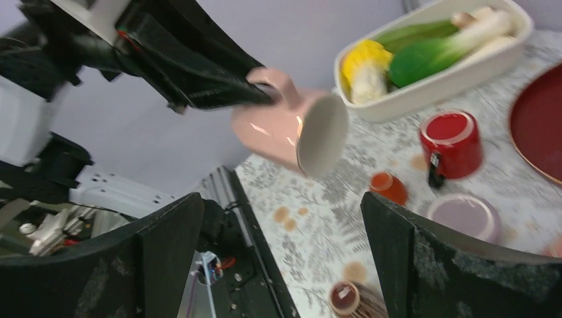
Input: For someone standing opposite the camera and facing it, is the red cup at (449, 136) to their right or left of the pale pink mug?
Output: left
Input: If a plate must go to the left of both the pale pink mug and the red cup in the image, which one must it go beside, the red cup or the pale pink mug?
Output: the pale pink mug
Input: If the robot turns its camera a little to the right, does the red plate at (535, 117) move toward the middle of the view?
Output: yes
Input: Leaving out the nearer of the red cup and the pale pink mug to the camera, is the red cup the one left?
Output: yes
